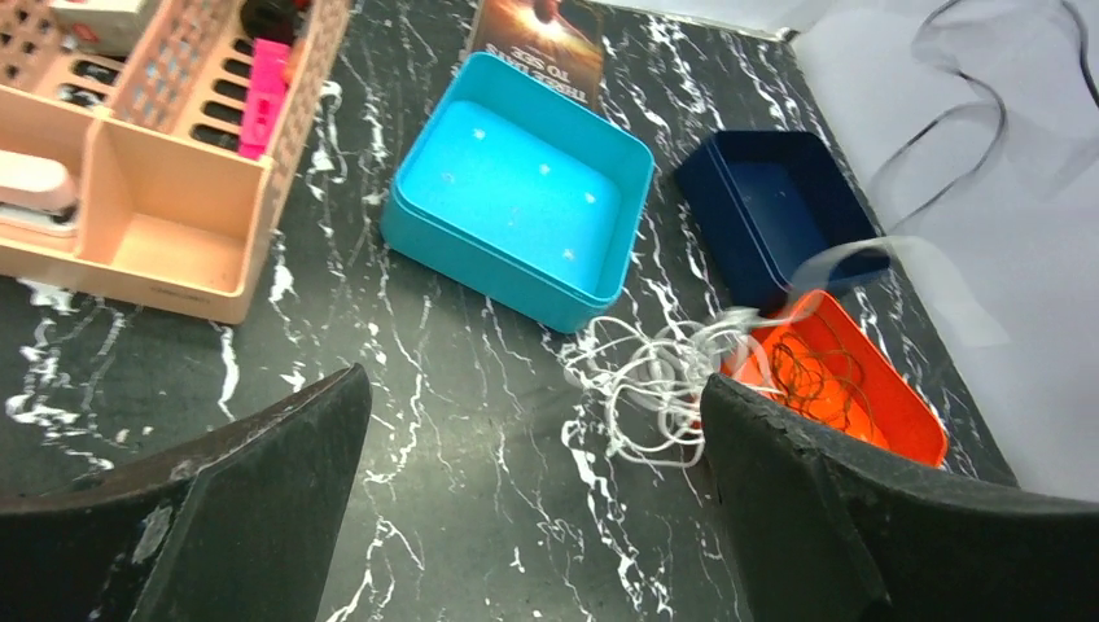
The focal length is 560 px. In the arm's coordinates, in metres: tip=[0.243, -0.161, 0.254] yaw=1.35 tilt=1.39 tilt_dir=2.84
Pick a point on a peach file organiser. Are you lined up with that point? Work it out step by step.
Peach file organiser: pixel (180, 201)
Going straight down, the gripper lands at: (371, 514)
Error right in the image ≈ -0.146 m
Error up in the image ≈ 0.170 m
Image right, in the arm's axes = (cos(yaw), sin(yaw)) = (cos(1.35), sin(1.35)) = (0.219, 0.976)
Image up, in the arm's axes = (-sin(yaw), cos(yaw)) = (-0.976, 0.219)
Move = error right · image right + error up · image up = -0.146 · (0.219, 0.976) + 0.170 · (-0.976, 0.219) = (-0.198, -0.105) m
Goal = tip + move = (0.243, -0.161) + (-0.198, -0.105) = (0.045, -0.266) m
Length of the move = √((-0.198)² + (-0.105)²) = 0.224 m
Lined up (within 0.02 m)? 0.224 ≥ 0.02, so no
